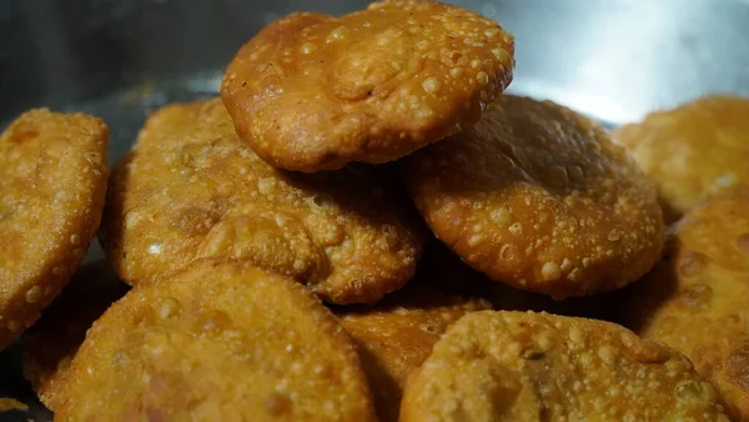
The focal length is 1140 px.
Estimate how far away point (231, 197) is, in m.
0.288
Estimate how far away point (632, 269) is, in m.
0.293
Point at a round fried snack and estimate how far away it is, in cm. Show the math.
Pixel: (254, 214)
Edges: (111, 179), (421, 249)
Size in pixels = √((421 − 111)² + (249 − 179)²) = 318 px
Physical size ≈ 8.0 cm
Depth = focal length × physical size ÷ size in pixels = 1140 × 8.0 ÷ 318 = 28.7 cm
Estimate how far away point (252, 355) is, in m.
0.251
